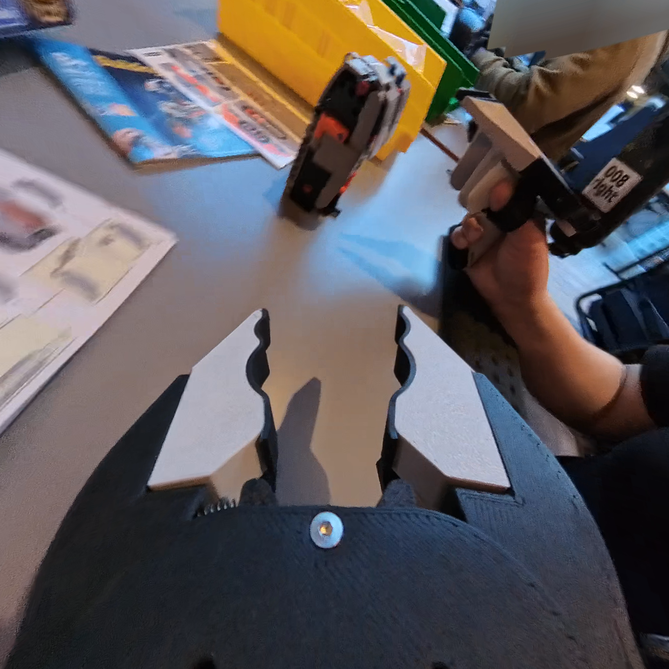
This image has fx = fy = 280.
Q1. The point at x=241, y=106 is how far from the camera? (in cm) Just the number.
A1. 30.0

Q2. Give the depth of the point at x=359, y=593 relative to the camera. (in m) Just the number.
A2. 0.043

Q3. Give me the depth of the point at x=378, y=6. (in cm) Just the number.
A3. 42.4

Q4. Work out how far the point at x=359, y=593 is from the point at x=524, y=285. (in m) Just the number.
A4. 0.300

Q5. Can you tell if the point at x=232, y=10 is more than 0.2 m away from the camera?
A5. Yes

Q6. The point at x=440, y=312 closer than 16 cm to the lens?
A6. No

